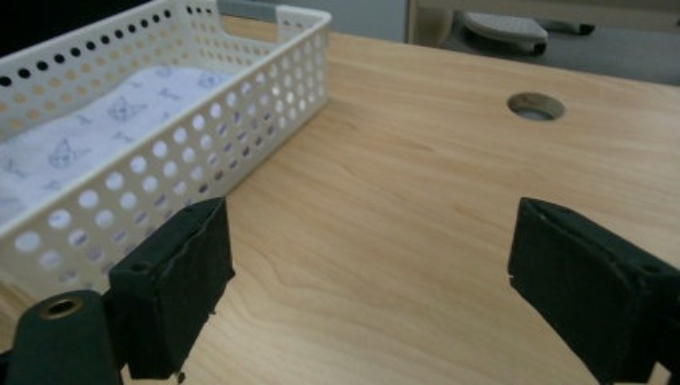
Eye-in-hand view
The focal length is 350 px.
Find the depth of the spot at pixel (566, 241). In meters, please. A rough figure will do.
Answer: Approximately 0.07 metres.
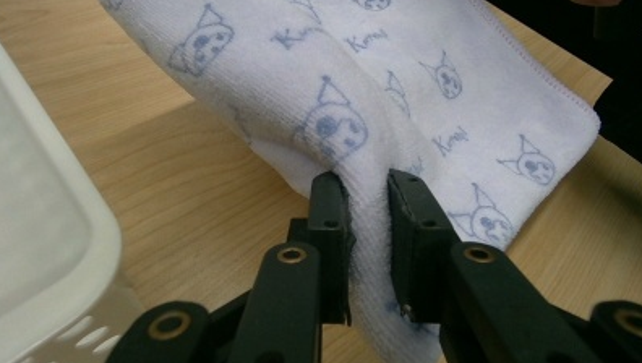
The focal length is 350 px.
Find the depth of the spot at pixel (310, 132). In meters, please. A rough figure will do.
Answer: Approximately 0.10 metres.
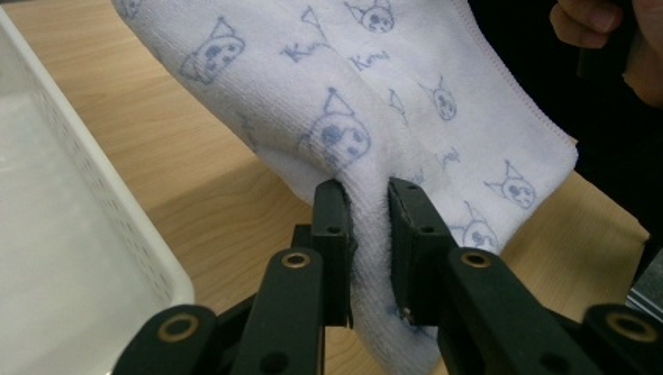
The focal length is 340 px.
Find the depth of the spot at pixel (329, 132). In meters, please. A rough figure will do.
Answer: Approximately 0.10 metres.
